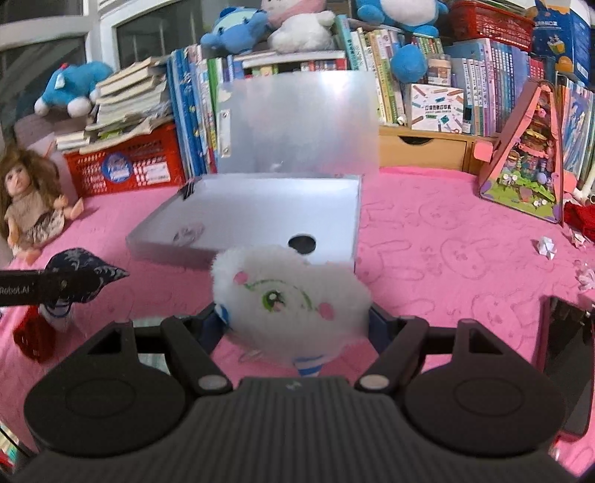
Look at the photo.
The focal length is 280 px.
The pink toy house and the pouch: which one is nearer to the camera? -> the pouch
For this image, determine the depth of the white fluffy plush. Use centimetres. -> approximately 11.6 cm
How much length does the white fluffy plush have (centimetres)? -> approximately 7.5 cm
